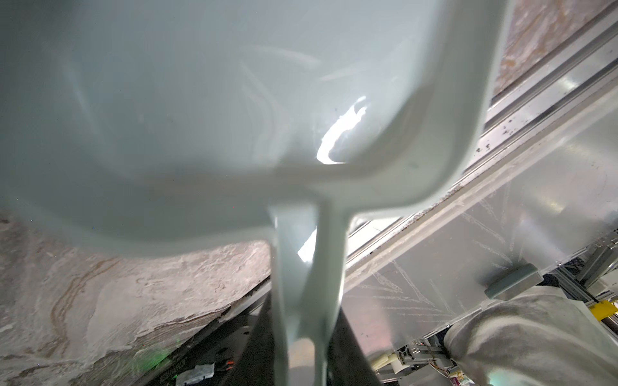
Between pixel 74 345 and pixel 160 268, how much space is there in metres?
0.102

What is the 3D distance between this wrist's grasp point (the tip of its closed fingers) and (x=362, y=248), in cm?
10.3

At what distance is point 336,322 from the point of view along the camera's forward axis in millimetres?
76

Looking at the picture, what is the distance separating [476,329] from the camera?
667mm

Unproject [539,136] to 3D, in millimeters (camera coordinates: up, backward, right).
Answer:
(30, -157, 172)

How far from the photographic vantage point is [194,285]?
15.3cm

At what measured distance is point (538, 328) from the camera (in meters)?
0.615

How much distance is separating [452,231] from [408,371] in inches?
27.75

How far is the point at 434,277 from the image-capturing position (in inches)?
10.57

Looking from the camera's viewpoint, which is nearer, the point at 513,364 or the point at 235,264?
the point at 235,264

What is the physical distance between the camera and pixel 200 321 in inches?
7.32

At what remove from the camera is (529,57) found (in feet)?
0.380

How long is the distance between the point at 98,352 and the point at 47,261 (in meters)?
0.112

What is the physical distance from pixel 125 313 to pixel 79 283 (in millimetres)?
42

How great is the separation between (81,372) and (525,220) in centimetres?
44.9

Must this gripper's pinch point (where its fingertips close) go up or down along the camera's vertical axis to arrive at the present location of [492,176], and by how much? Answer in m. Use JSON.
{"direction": "up", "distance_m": 0.054}

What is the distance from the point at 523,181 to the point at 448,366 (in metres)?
0.766

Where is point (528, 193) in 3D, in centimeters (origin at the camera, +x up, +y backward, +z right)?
(-1.1, -20.2, 21.1)

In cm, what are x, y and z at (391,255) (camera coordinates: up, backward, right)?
(-6.4, -20.0, 8.2)

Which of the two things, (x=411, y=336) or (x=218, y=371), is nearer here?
(x=218, y=371)

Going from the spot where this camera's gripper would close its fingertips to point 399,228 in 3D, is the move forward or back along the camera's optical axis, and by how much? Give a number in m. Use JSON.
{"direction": "forward", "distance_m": 0.087}

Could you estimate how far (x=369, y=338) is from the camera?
36.6 centimetres

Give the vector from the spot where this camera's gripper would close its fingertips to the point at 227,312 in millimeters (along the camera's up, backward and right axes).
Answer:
(-56, -95, -66)

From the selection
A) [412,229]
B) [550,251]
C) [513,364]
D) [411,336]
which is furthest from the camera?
[513,364]

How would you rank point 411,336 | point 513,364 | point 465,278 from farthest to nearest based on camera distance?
1. point 513,364
2. point 411,336
3. point 465,278

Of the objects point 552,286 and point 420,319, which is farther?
point 552,286

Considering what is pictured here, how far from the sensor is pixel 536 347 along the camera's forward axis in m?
0.589
